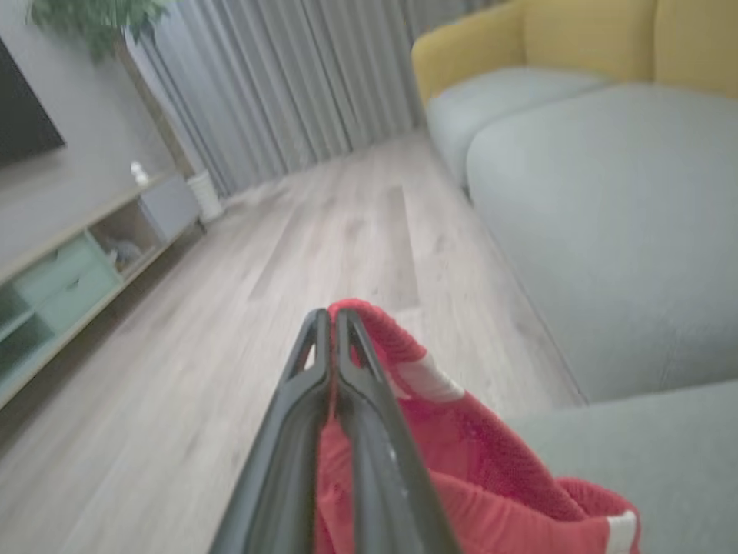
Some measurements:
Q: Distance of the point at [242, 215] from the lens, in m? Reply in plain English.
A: The point at [242, 215] is at a depth of 2.84 m.
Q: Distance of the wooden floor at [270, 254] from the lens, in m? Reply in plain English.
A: The wooden floor at [270, 254] is at a depth of 1.96 m.
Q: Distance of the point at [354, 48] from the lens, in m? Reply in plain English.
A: The point at [354, 48] is at a depth of 3.08 m.
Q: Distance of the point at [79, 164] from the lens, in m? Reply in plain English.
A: The point at [79, 164] is at a depth of 2.14 m.
